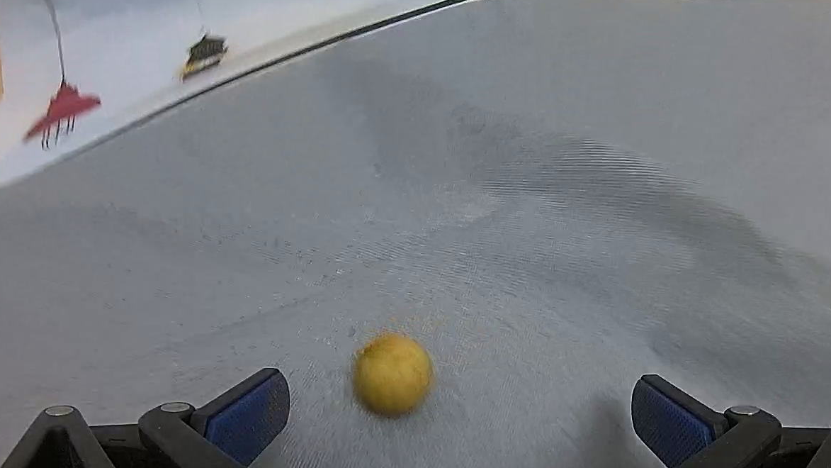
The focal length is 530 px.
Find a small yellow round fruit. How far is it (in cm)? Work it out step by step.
Pixel: (394, 374)
Edge pixels: (382, 416), (403, 335)
Size in the image = √((403 − 382)² + (416 − 335)²) = 84 px
Real size ≈ 2.6 cm
Depth = focal length × real size ÷ size in the image = 530 × 2.6 ÷ 84 = 16.4 cm
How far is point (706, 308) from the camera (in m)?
0.174
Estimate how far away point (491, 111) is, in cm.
26.9
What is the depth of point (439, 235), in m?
0.213
